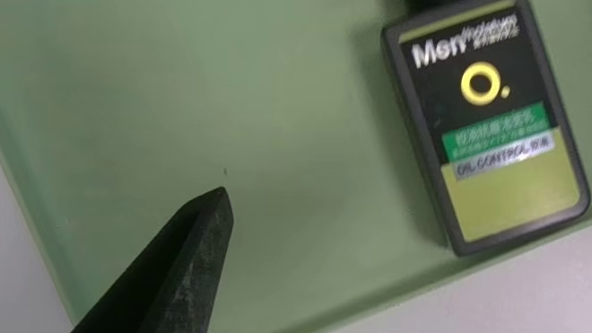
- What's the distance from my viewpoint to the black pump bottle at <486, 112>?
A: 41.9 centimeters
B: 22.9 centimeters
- B
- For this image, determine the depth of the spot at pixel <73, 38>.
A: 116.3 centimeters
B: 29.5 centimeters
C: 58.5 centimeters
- B
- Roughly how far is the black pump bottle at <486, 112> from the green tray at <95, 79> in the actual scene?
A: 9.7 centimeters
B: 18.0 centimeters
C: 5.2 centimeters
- B
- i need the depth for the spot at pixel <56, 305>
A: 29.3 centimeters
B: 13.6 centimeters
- A
